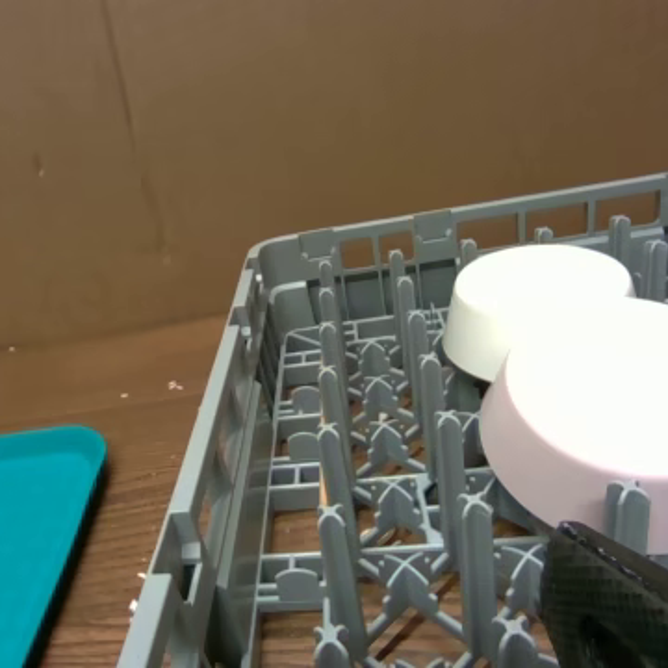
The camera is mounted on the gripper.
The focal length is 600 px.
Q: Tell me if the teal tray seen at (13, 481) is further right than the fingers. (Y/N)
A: N
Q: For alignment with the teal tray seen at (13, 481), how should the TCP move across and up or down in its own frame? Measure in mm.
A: It's 180 mm left and 215 mm down in the gripper's frame.
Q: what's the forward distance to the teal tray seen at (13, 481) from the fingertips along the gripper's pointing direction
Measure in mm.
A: Around 285 mm to go.
